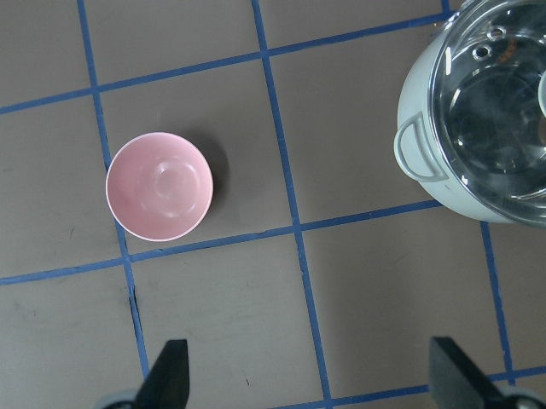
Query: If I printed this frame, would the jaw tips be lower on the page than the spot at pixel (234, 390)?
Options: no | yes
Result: no
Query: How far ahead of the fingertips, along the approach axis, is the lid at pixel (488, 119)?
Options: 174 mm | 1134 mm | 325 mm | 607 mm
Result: 325 mm
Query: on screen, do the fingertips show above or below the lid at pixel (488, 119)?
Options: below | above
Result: below
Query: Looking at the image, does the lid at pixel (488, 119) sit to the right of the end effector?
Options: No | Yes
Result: Yes
